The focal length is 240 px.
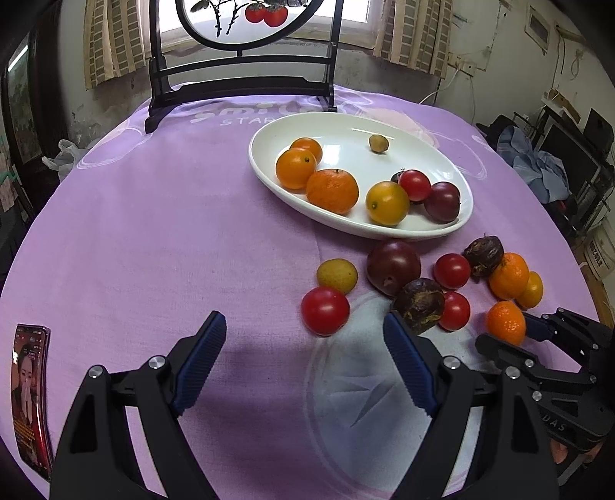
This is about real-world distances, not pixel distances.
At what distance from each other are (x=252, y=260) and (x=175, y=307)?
0.227 feet

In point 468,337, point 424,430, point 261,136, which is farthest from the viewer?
point 261,136

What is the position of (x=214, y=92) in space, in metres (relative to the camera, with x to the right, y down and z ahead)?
(-0.174, -0.313, 0.358)

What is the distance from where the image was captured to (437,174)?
26.5 cm

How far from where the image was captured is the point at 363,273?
177mm

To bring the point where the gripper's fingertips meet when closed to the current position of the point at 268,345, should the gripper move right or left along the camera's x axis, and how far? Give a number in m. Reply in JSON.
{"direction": "left", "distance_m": 0.022}

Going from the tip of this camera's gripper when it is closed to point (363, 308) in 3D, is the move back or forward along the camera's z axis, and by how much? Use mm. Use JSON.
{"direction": "forward", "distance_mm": 30}

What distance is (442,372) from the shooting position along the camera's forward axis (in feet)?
0.218

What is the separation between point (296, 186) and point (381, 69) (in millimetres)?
1029

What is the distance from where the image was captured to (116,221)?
18.7cm

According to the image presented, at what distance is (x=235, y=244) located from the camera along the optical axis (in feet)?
0.606

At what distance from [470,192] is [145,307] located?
1.080 feet

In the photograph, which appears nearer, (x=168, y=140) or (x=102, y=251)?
(x=102, y=251)

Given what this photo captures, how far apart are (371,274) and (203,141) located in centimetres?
28.2

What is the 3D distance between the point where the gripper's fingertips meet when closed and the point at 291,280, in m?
0.043

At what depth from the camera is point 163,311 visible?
14.4 cm

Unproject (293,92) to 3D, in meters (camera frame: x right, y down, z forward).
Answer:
(-0.021, -0.308, 0.377)

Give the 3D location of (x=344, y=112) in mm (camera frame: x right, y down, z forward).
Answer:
(79, -272, 393)

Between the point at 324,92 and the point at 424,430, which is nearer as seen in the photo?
the point at 424,430

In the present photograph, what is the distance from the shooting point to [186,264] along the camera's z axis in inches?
6.65

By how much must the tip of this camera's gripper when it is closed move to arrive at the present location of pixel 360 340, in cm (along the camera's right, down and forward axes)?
(3.8, 2.3, 1.6)

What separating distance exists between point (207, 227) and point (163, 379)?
150mm

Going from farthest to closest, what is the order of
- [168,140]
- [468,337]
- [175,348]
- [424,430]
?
[168,140]
[468,337]
[424,430]
[175,348]

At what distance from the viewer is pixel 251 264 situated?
0.175 metres

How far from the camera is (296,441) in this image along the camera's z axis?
10.4 centimetres

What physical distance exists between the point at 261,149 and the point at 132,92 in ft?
3.712

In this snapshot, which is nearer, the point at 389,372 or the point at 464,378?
the point at 464,378
